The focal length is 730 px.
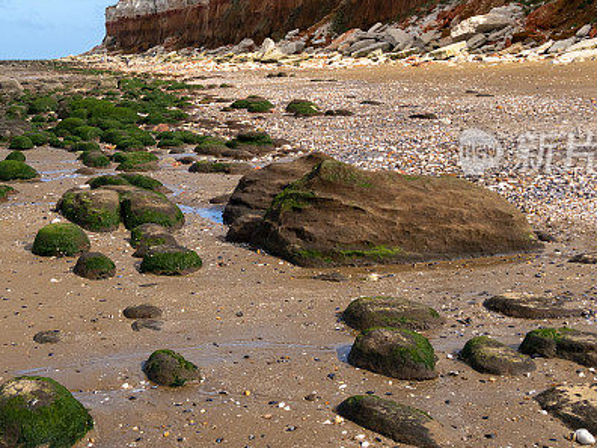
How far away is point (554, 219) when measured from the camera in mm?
12106

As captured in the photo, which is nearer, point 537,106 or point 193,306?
point 193,306

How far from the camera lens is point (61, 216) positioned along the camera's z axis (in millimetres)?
12497

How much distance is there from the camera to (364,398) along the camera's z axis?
6.35 m

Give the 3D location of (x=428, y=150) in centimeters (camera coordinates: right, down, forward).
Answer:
(293, -173, 1724)

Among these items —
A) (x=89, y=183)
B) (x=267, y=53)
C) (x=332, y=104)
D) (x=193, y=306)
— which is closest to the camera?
(x=193, y=306)

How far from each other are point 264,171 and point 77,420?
8.04 m

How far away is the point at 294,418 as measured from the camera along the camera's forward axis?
6.32 meters

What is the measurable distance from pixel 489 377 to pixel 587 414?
36.7 inches

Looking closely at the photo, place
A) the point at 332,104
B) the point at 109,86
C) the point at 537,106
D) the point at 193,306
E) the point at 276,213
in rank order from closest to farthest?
the point at 193,306 < the point at 276,213 < the point at 537,106 < the point at 332,104 < the point at 109,86

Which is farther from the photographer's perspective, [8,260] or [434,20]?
[434,20]

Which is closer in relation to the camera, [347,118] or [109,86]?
[347,118]

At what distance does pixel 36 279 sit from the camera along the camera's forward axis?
953 cm

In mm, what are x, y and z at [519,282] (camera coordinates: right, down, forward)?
(2679, 692, 9652)

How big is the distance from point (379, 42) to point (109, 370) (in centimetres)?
4078

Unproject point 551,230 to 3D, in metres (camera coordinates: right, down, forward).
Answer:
(3.71, 0.05, 11.65)

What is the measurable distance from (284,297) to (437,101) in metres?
17.0

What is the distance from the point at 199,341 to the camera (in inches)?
311

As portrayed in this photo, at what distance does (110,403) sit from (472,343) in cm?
348

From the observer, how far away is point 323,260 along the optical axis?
10418 mm

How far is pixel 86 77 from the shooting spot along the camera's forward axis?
2260 inches

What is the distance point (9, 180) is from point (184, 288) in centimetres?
822

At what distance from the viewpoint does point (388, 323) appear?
321 inches
